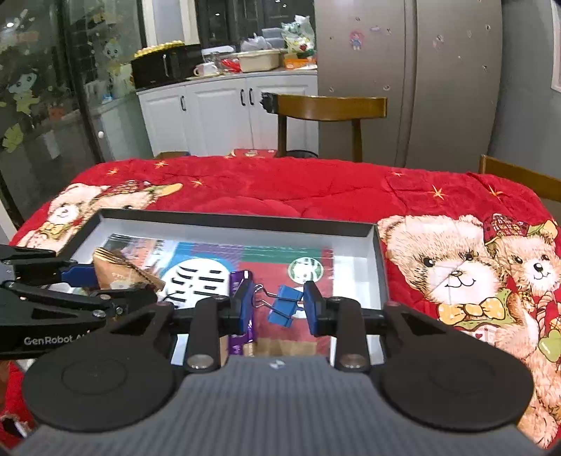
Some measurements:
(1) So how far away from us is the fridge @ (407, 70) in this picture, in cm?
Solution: 89.7
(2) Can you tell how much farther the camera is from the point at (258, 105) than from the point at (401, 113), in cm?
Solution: 47.8
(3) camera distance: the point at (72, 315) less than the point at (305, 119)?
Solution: yes
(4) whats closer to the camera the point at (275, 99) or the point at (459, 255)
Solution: point at (459, 255)
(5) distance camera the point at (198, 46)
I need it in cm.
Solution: 157.3
